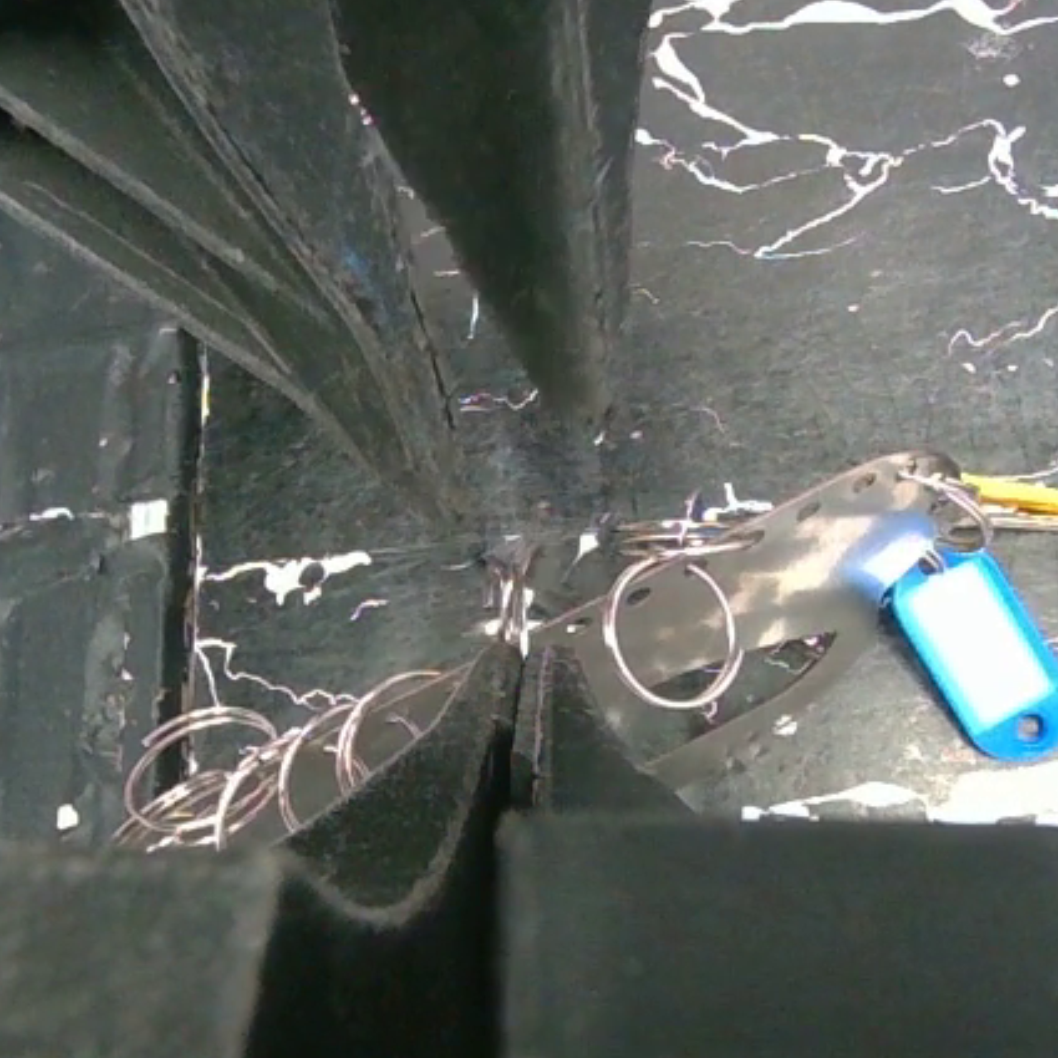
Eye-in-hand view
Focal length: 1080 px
1. Give me the width of the blue tag at pixel (1001, 678), please.
~0.9 inches
2. Estimate the camera's range to the yellow tag at pixel (1024, 496).
~9.0 inches
3. What depth would a depth sensor at the camera report for the blue tag at pixel (1001, 678)?
~8.3 inches
4. Length of the blue tag at pixel (1001, 678)?
~1.7 inches
